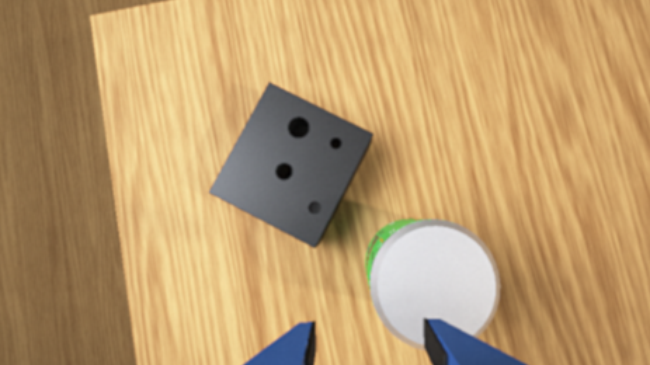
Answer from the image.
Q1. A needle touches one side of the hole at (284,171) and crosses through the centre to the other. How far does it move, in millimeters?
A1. ~13mm.

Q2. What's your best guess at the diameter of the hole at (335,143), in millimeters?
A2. ~9mm.

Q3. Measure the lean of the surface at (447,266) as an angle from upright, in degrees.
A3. ~90 degrees.

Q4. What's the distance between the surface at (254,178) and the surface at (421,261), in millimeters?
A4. ~142mm.

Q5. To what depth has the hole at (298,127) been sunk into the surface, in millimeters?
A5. ~30mm.

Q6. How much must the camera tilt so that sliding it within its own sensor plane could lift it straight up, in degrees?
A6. ~83 degrees.

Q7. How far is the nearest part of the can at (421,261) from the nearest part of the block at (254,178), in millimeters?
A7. ~37mm.

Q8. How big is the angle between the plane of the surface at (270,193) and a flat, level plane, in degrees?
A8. ~0 degrees.

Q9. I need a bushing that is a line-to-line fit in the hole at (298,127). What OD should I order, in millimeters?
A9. ~17mm.

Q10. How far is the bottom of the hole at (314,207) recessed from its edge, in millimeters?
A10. ~8mm.

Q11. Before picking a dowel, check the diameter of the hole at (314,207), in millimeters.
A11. ~10mm.

